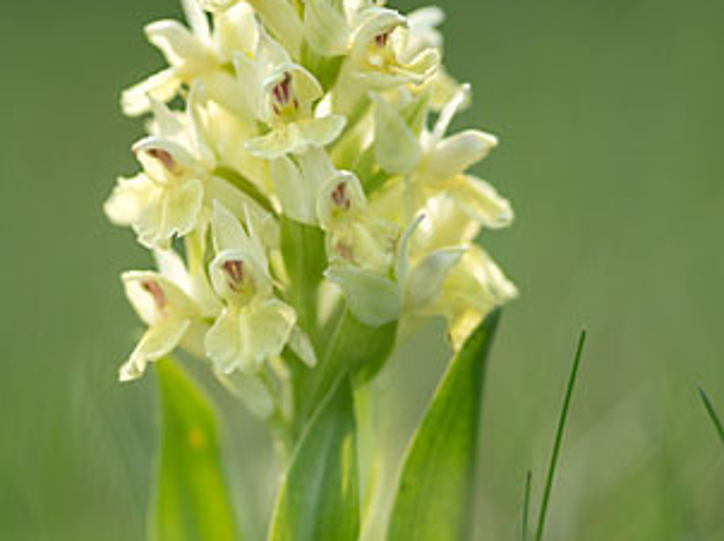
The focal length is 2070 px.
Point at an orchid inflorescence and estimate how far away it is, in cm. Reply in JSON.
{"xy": [303, 152], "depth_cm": 24.4}
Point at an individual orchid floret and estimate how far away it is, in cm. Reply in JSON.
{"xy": [245, 302], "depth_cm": 25.1}
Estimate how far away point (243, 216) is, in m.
0.26
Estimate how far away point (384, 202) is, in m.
0.26
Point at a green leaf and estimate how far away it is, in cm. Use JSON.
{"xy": [432, 530], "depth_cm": 25.4}
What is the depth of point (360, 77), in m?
0.25
